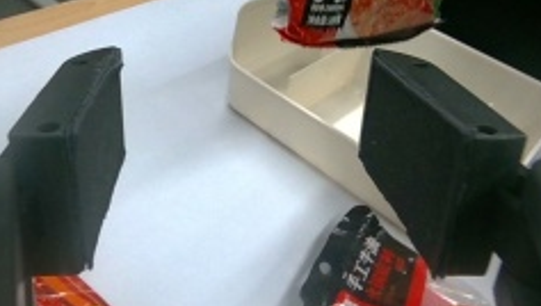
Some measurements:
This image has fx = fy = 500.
Find the distance between the tray at column 530, row 103 and the spot at pixel column 318, row 122.

Around 17.4 centimetres

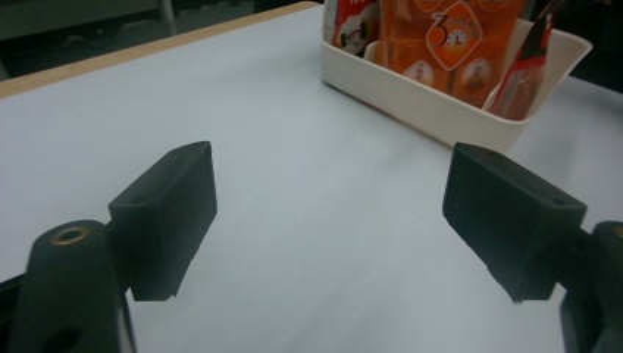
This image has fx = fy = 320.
Find the distance between the cream ribbed bin at column 441, row 111 and the spot at pixel column 351, row 162.

Around 9.4 centimetres

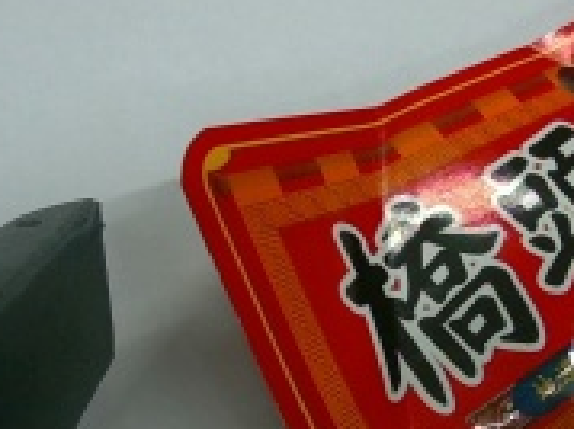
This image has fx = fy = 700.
Find the distance between the spot at pixel column 553, row 206 and the spot at pixel column 59, row 148.

Around 8.7 centimetres

